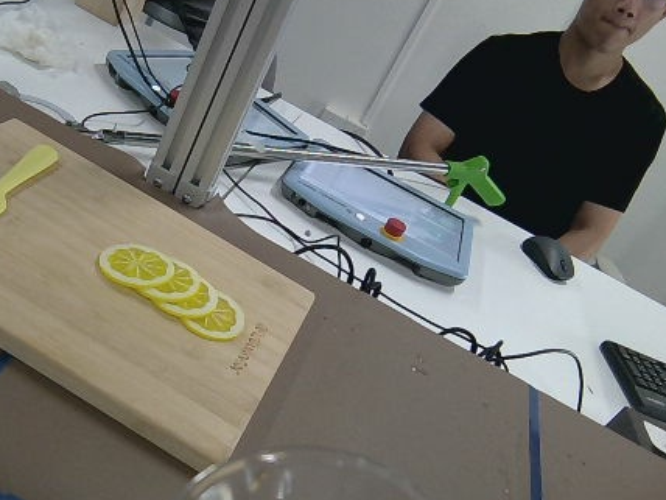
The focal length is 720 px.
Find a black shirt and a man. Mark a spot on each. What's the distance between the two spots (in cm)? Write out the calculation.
Black shirt: pixel (564, 147), depth ≈ 155.2 cm
Man: pixel (553, 105), depth ≈ 154.5 cm
Offset in the image plane ≈ 9.3 cm
Depth offset = 155.2 − 154.5 = 0.7 cm
Distance = √(offset in the image plane² + depth offset²) = √(9.3² + 0.7²) = 9.3 cm
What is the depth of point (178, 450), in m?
0.462
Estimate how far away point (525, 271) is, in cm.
118.9
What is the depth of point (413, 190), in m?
1.186
